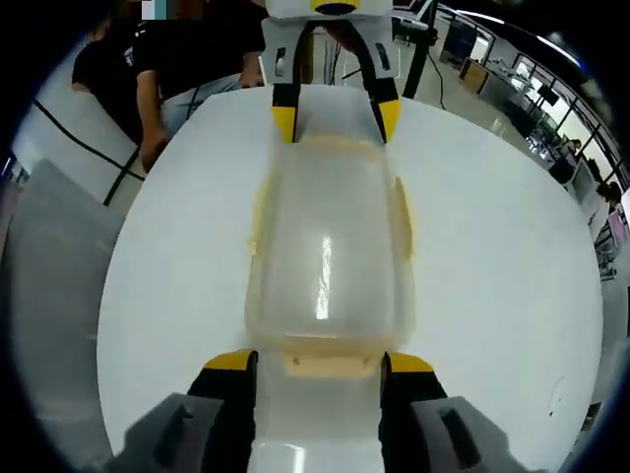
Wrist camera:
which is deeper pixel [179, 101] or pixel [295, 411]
pixel [179, 101]
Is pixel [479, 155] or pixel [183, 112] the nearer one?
pixel [479, 155]
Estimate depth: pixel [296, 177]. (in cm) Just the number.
17.2
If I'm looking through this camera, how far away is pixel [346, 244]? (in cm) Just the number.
14.9
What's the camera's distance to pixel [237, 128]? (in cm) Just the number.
20.6
